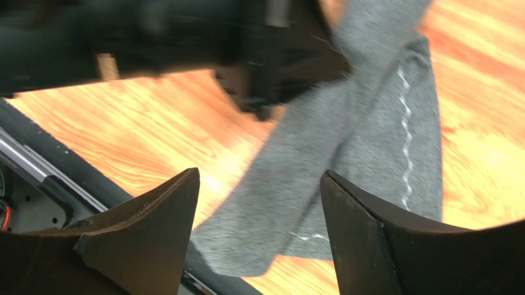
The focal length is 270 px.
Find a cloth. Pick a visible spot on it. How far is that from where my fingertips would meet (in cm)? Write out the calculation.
Where the fingertips would meet: pixel (257, 177), depth ~ 14.9 cm
Cloth: pixel (358, 128), depth ~ 22.3 cm
Ahead = object depth - fingertip depth = 22.3 - 14.9 = 7.4 cm
Right of the fingertips ~ 8.5 cm
Down from the fingertips ~ -3.2 cm
Straight-line distance = sqrt(ahead**2 + right**2 + down**2) = sqrt(7.4**2 + 8.5**2 + (-3.2)**2) = 11.7 cm
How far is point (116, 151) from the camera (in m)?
0.269
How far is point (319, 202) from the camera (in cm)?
23.1
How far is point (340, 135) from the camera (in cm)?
21.8
